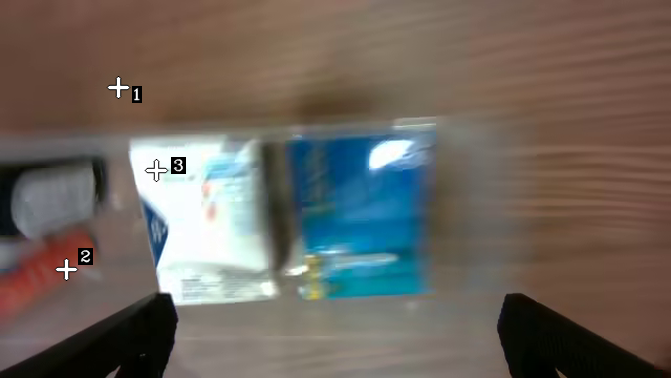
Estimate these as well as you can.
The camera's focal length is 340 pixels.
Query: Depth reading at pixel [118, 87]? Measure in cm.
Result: 24.8 centimetres.
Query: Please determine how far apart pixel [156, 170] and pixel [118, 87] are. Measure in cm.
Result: 8.2 centimetres.
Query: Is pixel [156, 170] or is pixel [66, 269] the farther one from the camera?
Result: Pixel [66, 269].
